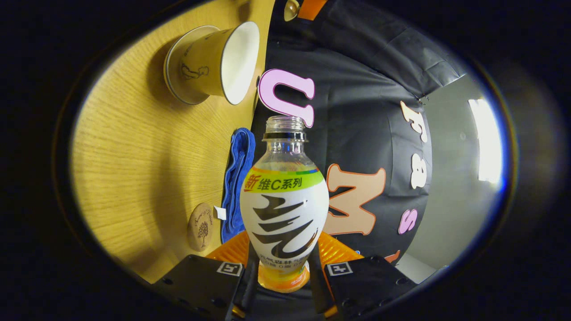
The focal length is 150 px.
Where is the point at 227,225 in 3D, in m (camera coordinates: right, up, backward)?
(-0.134, -0.159, -0.281)

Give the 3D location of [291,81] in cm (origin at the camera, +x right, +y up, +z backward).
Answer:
(2.6, 43.4, -56.3)

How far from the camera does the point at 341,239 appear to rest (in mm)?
513

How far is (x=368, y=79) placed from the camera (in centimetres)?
64.7

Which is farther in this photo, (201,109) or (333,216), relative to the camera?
(333,216)

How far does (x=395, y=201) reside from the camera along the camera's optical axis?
560 mm

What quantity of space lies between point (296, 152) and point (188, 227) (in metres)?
0.172

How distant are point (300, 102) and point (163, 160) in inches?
25.08

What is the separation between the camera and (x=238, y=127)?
0.373 m

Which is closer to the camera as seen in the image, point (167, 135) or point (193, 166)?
point (167, 135)

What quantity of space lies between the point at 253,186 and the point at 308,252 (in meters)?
0.062

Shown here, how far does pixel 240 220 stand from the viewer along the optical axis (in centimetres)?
35.1

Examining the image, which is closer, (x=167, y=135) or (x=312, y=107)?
(x=167, y=135)

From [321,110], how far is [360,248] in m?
0.779

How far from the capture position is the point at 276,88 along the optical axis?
1.935 feet

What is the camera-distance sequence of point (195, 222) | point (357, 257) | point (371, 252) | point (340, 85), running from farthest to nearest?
1. point (340, 85)
2. point (371, 252)
3. point (195, 222)
4. point (357, 257)

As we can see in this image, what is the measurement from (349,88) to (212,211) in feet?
2.858

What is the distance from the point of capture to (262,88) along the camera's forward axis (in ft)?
1.658

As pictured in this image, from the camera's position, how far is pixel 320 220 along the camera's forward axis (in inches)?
2.90

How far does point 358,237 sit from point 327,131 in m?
0.567

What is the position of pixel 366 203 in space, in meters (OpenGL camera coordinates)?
(0.356, -0.196, -0.539)

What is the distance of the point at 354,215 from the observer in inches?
20.76

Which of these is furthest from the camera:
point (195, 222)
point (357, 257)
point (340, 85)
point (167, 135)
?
point (340, 85)
